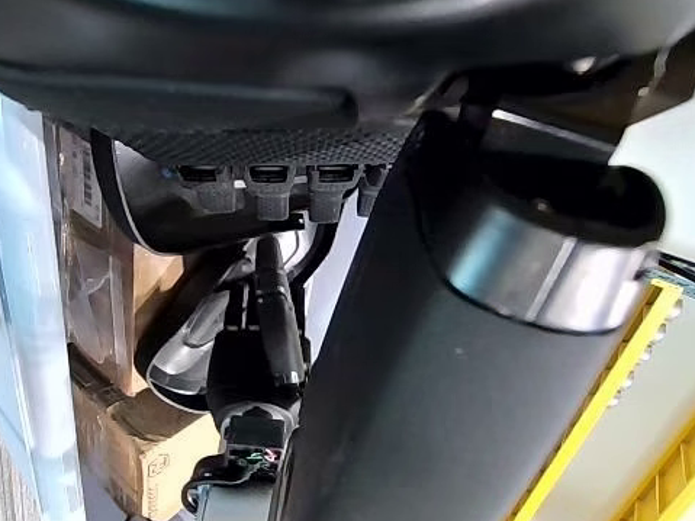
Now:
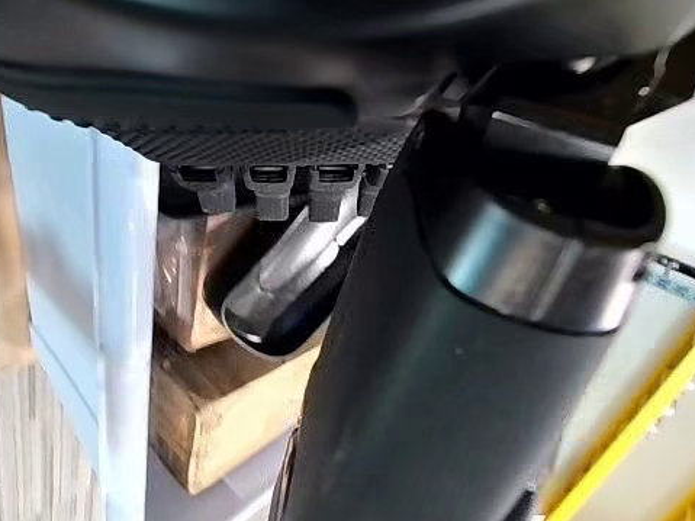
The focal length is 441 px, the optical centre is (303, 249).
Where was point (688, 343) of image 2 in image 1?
[639, 317]
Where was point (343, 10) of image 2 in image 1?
on the gripper
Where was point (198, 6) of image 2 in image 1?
on the gripper
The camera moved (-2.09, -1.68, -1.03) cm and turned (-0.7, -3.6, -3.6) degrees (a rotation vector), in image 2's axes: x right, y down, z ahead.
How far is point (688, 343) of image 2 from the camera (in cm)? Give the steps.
Match in image 1: (639, 317)
Lens distortion: small
With the camera's turn undone = (639, 317) rotated by (0.7, 3.6, 3.6) degrees = (679, 338)
Disparity in x = 679 - 688 = -9 px, too small to triangulate
Estimated depth ≈ 101.6 cm
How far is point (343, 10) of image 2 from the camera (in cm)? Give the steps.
Match in image 1: it moves with the camera, so can't triangulate
Estimated depth ≈ 4.5 cm
